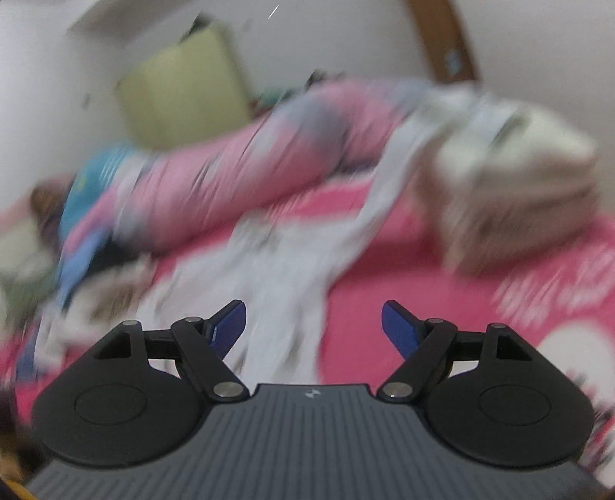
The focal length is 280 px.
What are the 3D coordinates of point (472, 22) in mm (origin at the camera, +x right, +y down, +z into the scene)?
(870, -1185, 1032)

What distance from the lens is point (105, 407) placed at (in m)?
0.039

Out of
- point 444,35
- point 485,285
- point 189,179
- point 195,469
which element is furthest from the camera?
point 444,35

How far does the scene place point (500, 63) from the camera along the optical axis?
3.341ft

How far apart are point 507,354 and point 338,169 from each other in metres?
0.775

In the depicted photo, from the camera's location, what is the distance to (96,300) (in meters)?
0.533

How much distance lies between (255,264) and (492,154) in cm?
43.2

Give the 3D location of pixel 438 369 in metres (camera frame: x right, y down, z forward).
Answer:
(0.035, 0.036, 0.068)

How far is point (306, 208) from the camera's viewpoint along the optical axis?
70.9 cm

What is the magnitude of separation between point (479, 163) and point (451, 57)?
1807mm

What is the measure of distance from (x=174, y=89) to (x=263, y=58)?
2.720 feet

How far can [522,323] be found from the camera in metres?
0.216

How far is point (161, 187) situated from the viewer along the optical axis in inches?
27.54

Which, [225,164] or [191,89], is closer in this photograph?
[225,164]

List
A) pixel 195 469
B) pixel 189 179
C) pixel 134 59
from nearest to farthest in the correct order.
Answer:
pixel 195 469 → pixel 189 179 → pixel 134 59

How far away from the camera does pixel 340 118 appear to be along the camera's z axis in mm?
786

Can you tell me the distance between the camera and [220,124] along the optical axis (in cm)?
206.0

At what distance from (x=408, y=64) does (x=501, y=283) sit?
268.5cm

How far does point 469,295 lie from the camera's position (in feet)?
0.928

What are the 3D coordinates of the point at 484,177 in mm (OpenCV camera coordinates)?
(153, -55, 219)

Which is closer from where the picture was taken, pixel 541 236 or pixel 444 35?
pixel 541 236

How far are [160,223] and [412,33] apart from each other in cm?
262.4

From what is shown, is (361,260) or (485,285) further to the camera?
(361,260)
